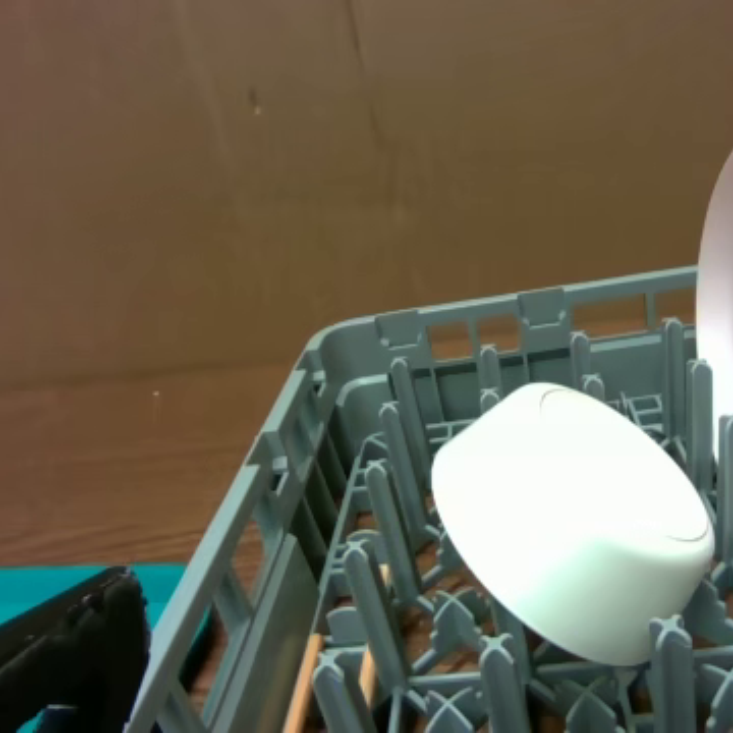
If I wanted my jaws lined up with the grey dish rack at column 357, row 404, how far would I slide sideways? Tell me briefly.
From here, 7.0cm left.
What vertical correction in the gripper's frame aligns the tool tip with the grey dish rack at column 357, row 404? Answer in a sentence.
Go 13.7cm down.
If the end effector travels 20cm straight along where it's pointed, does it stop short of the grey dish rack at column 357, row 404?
Yes
